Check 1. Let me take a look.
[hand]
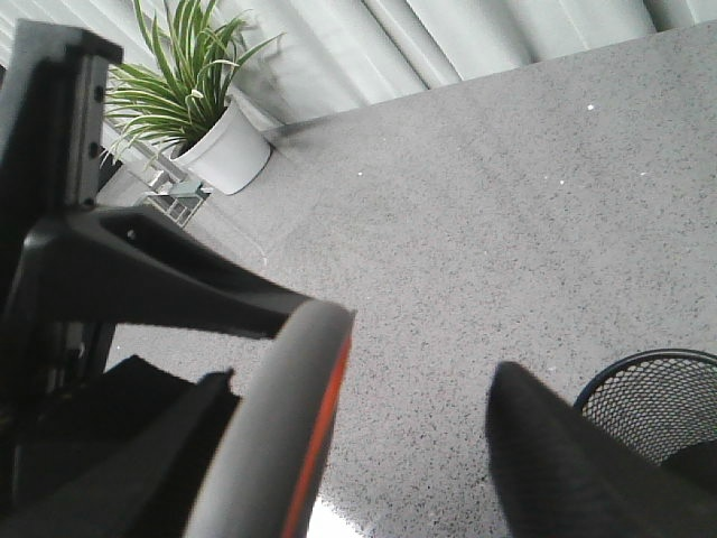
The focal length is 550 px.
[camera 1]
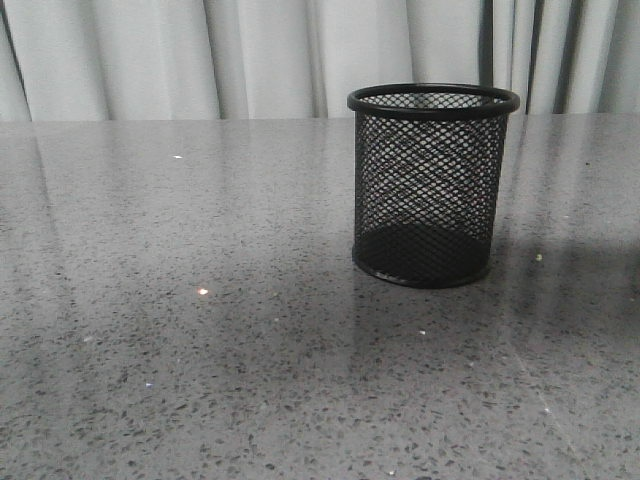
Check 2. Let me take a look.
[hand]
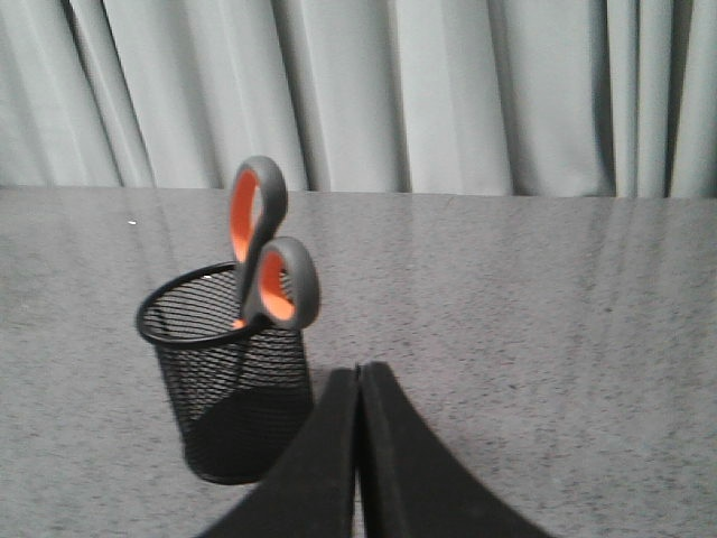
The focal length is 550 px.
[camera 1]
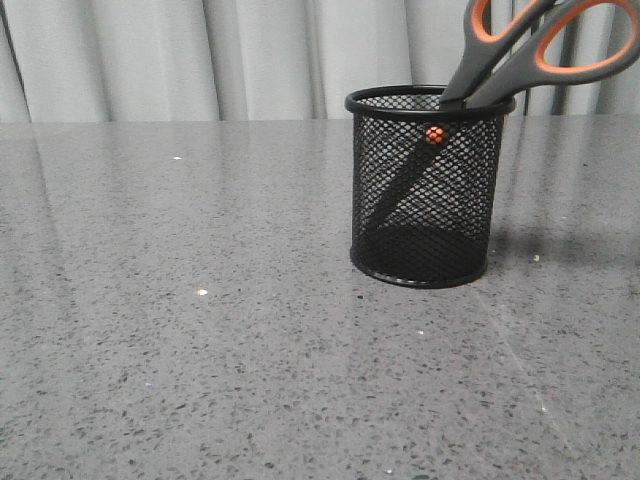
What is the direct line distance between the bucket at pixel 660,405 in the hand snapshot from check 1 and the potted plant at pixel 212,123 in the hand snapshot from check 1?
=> 38.3 in.
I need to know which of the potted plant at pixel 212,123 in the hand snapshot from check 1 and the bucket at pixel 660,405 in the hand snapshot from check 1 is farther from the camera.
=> The potted plant.
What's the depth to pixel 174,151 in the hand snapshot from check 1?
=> 44.6 in.
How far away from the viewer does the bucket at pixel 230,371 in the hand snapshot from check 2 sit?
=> 10.7 in.
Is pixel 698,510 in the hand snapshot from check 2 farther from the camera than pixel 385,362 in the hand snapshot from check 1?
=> No.
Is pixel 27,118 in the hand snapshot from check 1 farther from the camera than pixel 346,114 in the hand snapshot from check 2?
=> No.
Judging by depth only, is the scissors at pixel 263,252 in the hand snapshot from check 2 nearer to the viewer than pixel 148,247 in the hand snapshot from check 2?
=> Yes.
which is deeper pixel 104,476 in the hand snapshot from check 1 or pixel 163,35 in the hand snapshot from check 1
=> Pixel 163,35 in the hand snapshot from check 1.
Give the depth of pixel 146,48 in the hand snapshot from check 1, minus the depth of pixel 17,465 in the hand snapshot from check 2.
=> 32.3 in.
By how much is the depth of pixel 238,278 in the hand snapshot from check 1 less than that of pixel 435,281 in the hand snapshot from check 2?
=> 13.1 in.
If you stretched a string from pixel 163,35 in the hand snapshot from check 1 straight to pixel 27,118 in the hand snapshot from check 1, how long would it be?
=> 41.0 in.
